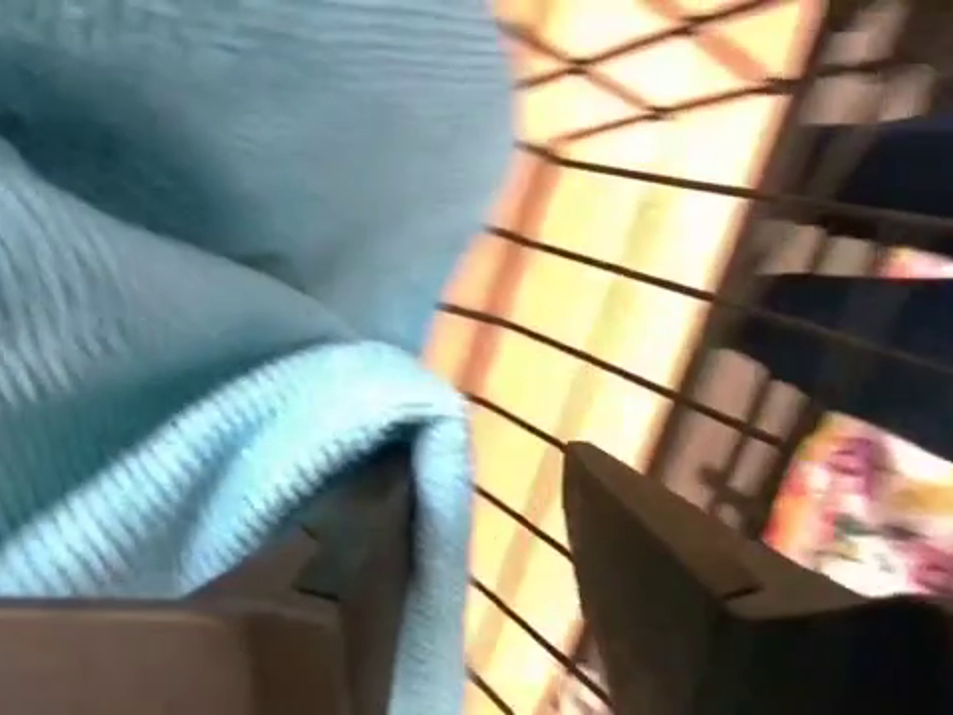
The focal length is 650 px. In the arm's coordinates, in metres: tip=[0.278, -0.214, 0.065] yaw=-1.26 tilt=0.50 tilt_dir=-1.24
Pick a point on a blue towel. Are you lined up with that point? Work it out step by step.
Blue towel: pixel (136, 277)
Where the gripper would land: (334, 348)
Offset right in the image ≈ -0.050 m
Offset up in the image ≈ 0.036 m
Image right, in the arm's axes = (cos(yaw), sin(yaw)) = (cos(-1.26), sin(-1.26)) = (0.306, -0.952)
Image up, in the arm's axes = (-sin(yaw), cos(yaw)) = (0.952, 0.306)
Move = offset right · image right + offset up · image up = -0.050 · (0.306, -0.952) + 0.036 · (0.952, 0.306) = (0.019, 0.059) m
Target = tip + move = (0.278, -0.214) + (0.019, 0.059) = (0.297, -0.155) m
Distance to move = √(0.019² + 0.059²) = 0.062 m
Lined up (within 0.02 m)? 0.062 ≥ 0.02, so no
